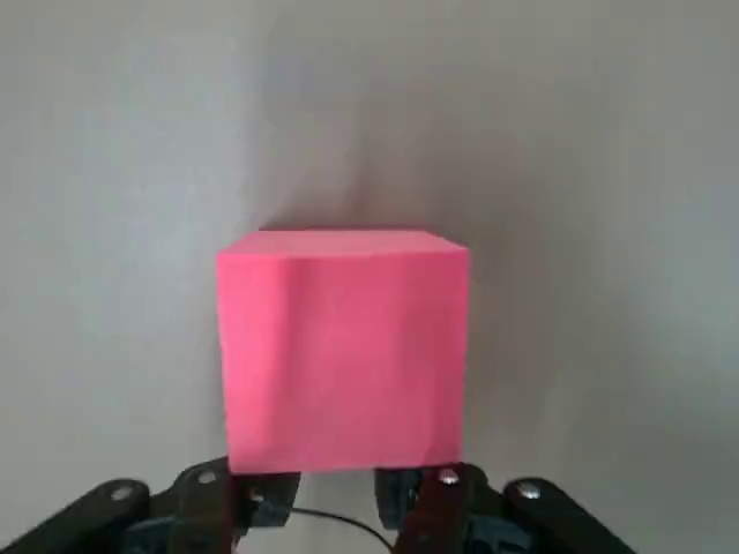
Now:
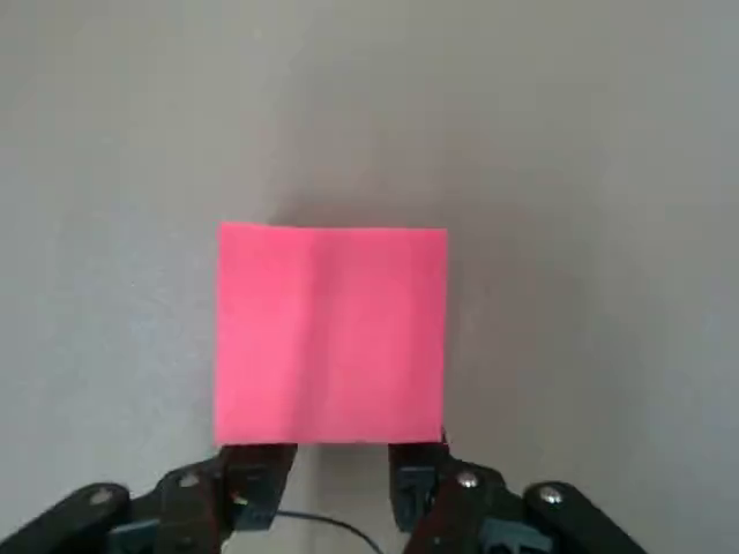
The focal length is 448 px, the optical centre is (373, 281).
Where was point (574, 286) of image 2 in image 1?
out of view
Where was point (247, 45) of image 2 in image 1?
out of view
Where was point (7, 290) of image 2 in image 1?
out of view
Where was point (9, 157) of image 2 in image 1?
out of view
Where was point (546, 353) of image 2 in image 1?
out of view
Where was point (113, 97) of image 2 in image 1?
out of view
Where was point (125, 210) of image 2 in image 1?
out of view
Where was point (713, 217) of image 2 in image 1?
out of view
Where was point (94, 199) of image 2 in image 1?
out of view
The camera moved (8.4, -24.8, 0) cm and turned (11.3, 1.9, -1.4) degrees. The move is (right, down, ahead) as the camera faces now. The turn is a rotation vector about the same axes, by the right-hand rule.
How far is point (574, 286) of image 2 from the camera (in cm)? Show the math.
Same point in image 1: out of view, so can't triangulate
Depth ≈ 19.0 cm
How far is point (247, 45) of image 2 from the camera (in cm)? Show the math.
Same point in image 1: out of view, so can't triangulate
Depth ≈ 17.0 cm
